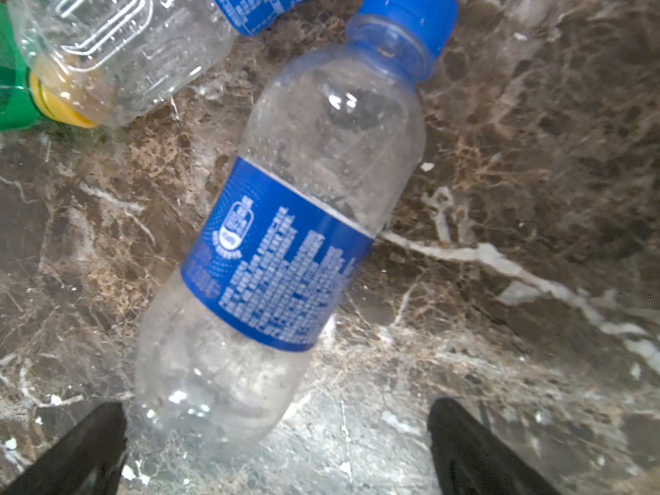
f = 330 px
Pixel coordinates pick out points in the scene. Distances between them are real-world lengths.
Tell me how far it is between the point at 474,332 and the point at 532,389.
I'd say 1.0 inches.
what depth is the point at 474,332 at
It's 5.5 inches away.
Who's closer to the camera, the point at 507,311 or the point at 105,20?
The point at 105,20 is the nearer one.
Quick one: depth of the point at 532,389?
That's 5.5 inches.
What's the length of the vector from the point at 105,20 to the point at 507,311?
Close to 6.9 inches.
distance the point at 284,271 and the point at 473,376
They're about 3.6 inches apart.
I'm trying to tell which is farther from the camera, the point at 284,271 or the point at 473,376.
It would be the point at 473,376.
Checking: how far is the point at 647,479 from my camera right now?
Estimated at 5.3 inches.
